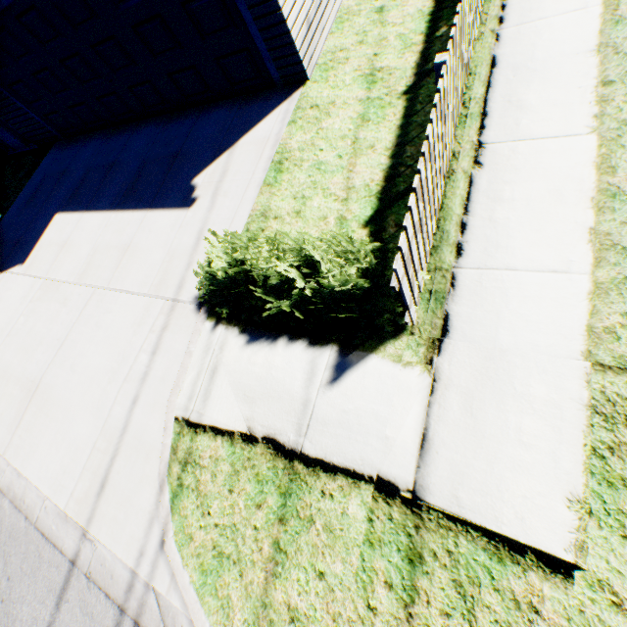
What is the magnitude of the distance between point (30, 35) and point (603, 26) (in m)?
11.0

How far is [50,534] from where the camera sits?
4.28 m

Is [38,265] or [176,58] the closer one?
[176,58]

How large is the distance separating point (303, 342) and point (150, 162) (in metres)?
6.61

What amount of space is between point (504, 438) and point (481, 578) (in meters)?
1.07

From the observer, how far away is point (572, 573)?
2.25m

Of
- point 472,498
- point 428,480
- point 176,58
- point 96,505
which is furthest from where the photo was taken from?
point 176,58

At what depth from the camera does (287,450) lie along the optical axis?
340 centimetres

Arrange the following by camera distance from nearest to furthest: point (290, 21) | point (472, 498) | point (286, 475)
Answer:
point (472, 498)
point (286, 475)
point (290, 21)

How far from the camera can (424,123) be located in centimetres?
461

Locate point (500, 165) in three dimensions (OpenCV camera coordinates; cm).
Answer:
(223, -178, 375)

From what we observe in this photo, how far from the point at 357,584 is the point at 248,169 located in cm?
613

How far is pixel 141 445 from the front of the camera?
4.25 m

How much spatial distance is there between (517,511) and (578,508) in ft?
1.34

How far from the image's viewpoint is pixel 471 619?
2354 mm

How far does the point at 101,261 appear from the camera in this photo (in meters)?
6.62

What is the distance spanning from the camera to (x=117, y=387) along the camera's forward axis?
191 inches

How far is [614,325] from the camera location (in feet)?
8.89

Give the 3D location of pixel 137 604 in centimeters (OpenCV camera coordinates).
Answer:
(-194, 321, 346)

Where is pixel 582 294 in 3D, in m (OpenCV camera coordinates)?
(2.49, -0.18, 2.90)

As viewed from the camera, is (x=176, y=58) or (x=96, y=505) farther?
(x=176, y=58)

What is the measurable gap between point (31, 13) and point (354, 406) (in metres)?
10.3
